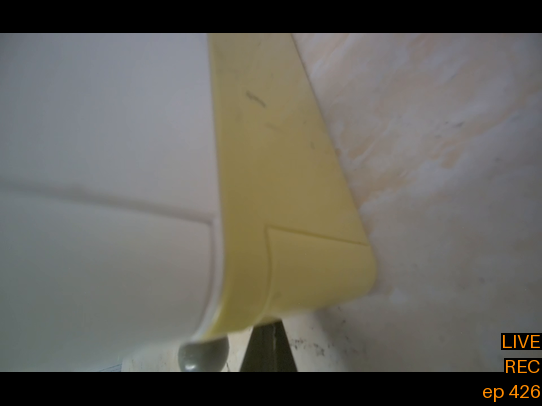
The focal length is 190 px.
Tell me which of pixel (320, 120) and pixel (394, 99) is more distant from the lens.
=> Pixel (320, 120).
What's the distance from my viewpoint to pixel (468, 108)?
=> Approximately 0.068 m.
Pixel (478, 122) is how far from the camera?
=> The camera is 0.066 m from pixel (478, 122).
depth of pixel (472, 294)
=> Estimated at 0.061 m.
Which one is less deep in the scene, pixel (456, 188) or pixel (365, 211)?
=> The nearer one is pixel (456, 188).
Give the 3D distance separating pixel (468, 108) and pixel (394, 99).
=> They're about 0.027 m apart.
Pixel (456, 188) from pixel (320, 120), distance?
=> Straight line: 0.071 m.
